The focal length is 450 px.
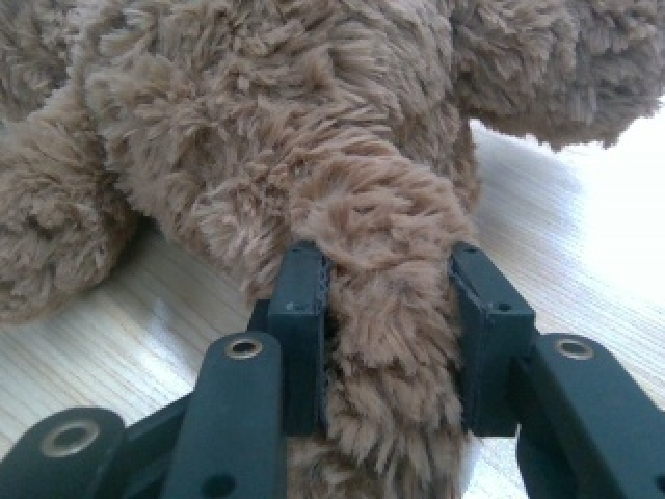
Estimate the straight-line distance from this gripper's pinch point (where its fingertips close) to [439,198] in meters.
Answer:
0.028

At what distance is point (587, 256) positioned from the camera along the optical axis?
0.613 feet

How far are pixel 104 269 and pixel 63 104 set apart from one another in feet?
0.187

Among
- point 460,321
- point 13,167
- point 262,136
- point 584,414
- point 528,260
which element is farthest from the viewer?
point 528,260

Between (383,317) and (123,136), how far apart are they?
90 mm

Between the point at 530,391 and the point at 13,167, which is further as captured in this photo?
the point at 13,167

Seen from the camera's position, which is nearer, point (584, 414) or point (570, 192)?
point (584, 414)

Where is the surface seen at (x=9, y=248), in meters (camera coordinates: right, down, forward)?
(-0.092, 0.000, 0.130)

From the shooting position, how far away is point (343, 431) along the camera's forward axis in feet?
0.251

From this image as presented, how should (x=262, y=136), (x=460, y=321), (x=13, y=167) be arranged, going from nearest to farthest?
(x=460, y=321) < (x=262, y=136) < (x=13, y=167)

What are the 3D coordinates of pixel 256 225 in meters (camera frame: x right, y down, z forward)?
(-0.016, -0.005, 0.097)

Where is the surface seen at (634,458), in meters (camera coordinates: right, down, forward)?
(0.034, 0.023, 0.050)

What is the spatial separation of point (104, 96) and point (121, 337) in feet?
0.258

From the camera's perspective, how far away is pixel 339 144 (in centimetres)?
9.8

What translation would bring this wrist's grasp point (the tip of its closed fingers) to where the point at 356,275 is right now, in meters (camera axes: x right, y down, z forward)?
(-0.007, -0.002, -0.026)

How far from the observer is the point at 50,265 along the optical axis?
5.70 inches

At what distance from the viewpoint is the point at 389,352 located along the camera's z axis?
0.078 meters

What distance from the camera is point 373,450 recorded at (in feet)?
0.249

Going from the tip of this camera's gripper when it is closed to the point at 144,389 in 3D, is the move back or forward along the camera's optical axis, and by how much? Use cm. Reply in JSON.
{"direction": "forward", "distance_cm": 3.0}

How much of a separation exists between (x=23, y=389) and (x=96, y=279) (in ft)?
0.136

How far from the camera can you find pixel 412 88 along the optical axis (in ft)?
0.387

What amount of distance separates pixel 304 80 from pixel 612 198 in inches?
6.99

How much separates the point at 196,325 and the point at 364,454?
99 millimetres

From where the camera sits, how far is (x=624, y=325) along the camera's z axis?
165 millimetres

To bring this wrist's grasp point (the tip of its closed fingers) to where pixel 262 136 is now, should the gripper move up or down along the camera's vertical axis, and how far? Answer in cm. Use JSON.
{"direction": "up", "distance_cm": 3.2}

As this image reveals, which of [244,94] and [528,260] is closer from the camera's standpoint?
[244,94]

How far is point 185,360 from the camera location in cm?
15.0
